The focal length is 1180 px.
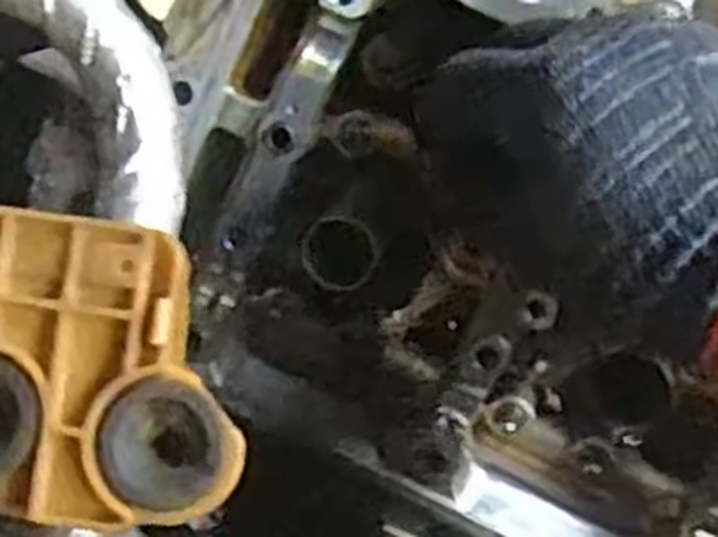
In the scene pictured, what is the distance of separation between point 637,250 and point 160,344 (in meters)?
0.162

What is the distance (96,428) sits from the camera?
232 mm

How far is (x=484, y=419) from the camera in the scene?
507mm

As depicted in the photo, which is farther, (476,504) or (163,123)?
(476,504)

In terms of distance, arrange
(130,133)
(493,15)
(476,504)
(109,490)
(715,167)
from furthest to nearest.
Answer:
(476,504), (493,15), (715,167), (130,133), (109,490)

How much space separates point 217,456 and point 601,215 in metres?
0.156

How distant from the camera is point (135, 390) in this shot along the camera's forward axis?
23.5 centimetres

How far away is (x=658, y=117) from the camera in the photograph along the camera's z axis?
1.135 ft

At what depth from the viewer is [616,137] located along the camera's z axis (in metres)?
0.346

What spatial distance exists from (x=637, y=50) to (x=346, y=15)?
12.4 centimetres

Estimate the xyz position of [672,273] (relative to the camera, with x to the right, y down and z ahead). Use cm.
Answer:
(8.5, 0.1, 34.1)

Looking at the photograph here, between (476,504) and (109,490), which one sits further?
(476,504)

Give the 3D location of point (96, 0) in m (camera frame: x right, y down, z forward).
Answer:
(-0.062, -0.063, 0.271)

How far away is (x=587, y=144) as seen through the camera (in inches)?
13.64

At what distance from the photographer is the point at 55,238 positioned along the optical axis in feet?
0.775

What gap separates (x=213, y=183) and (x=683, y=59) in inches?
7.25

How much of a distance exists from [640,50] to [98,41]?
16.6cm

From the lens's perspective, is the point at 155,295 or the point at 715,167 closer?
the point at 155,295

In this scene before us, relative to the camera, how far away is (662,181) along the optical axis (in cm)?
34.1

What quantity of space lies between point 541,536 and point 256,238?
6.41 inches

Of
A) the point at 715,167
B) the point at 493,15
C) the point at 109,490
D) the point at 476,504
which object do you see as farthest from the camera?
the point at 476,504

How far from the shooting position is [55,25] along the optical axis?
10.50 inches

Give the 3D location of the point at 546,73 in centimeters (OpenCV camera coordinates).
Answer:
(5.3, -5.6, 35.1)
